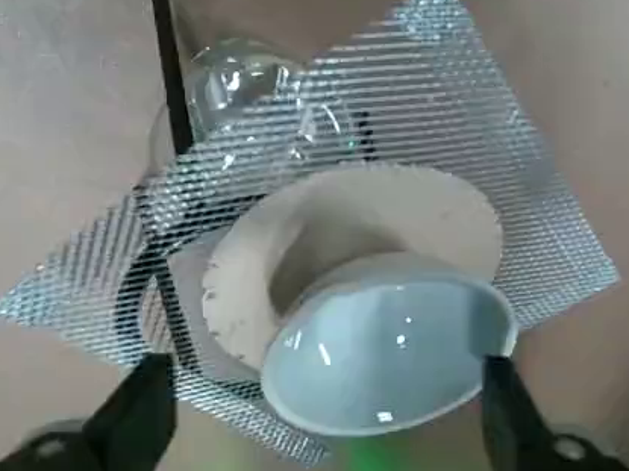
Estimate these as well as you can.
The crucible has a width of 2.5 inches.
